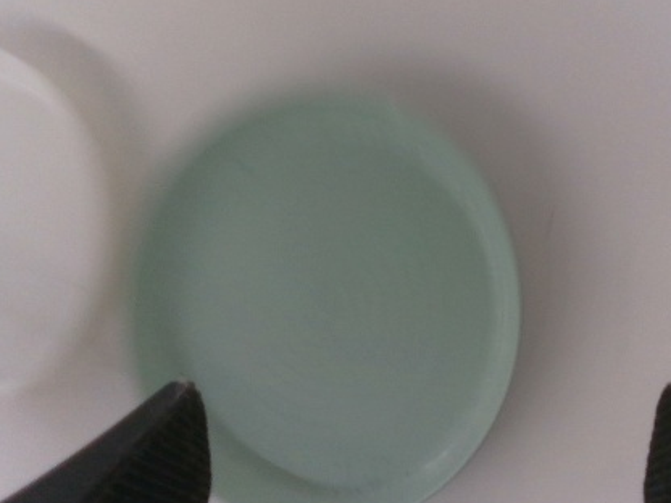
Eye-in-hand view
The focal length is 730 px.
Question: Ignoring left-right and up-down, how far ahead of the fingers along the approach axis is the mint green bowl at [328, 289] (m)? A rough figure will do.
Answer: 0.20

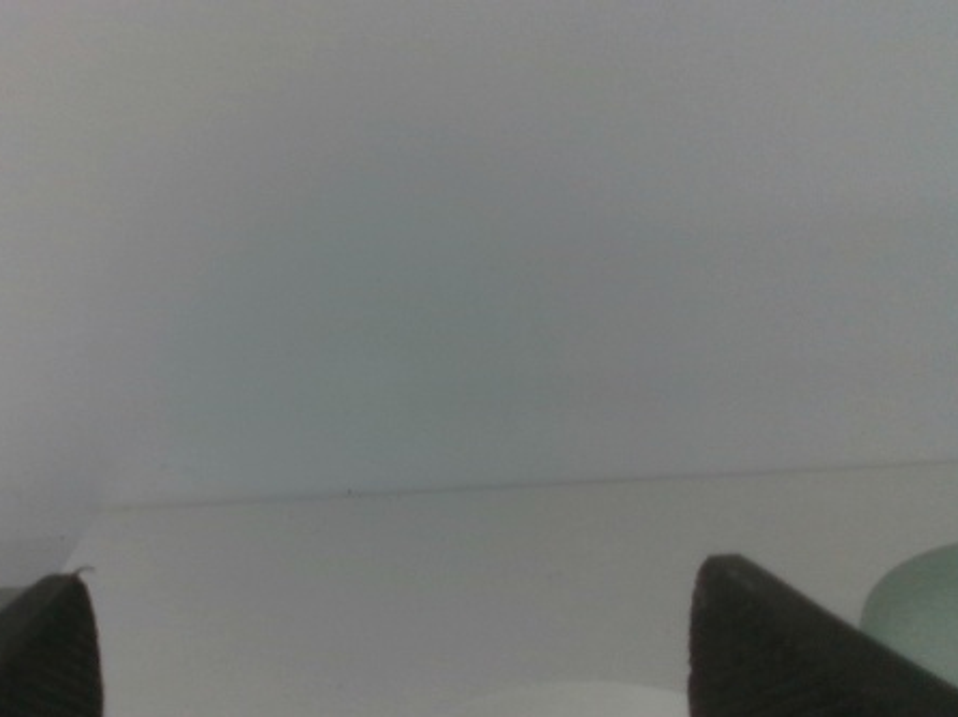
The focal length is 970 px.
Question: Ignoring left-right and up-down, how far ahead of the fingers along the approach axis is the mint green bowl at [956, 608] (m)? A rough figure will do.
Answer: 0.29

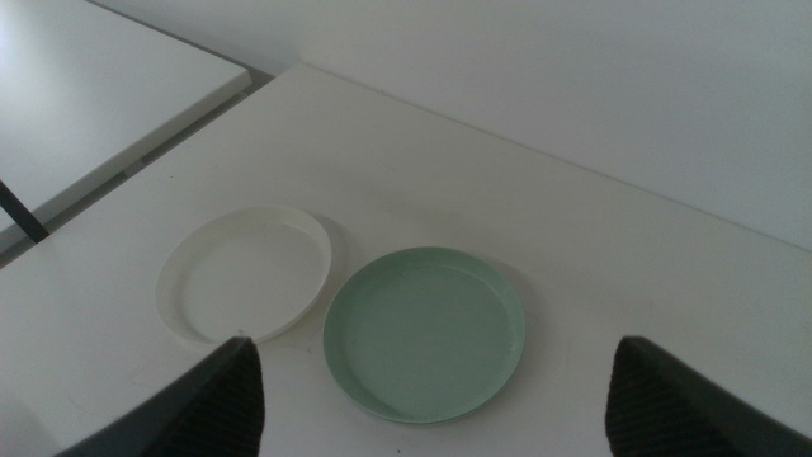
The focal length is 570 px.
Question: Ignoring left-right and up-down, how far ahead of the fingers along the approach axis is the mint green bowl at [424, 324] (m)? A rough figure will do.
Answer: 0.38

